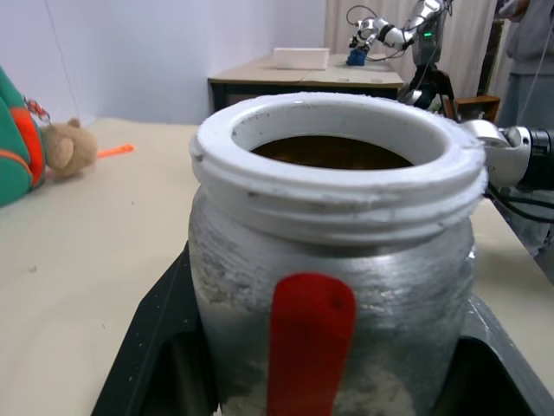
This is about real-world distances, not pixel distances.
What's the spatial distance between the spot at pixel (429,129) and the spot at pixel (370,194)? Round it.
2 cm
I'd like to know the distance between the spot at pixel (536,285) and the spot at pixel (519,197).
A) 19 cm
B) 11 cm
B
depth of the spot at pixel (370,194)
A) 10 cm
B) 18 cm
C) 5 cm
C
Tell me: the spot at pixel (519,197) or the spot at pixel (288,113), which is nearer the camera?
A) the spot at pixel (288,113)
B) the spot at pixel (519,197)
A
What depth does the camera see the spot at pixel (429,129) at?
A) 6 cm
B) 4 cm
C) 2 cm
A
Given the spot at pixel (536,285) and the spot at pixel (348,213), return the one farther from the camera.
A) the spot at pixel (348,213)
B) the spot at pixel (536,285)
B
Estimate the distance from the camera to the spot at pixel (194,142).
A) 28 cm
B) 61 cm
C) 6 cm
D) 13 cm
C
